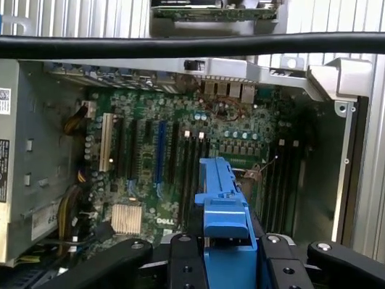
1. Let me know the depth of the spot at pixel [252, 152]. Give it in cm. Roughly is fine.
42 cm
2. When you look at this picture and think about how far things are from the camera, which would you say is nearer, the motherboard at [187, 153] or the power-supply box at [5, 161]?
The power-supply box
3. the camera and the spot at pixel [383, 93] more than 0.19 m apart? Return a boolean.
True
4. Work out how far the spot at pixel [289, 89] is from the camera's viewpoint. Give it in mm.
310 mm
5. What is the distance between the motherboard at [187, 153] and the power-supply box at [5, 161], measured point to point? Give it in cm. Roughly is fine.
23 cm
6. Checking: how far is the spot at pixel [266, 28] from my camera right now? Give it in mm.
416 mm
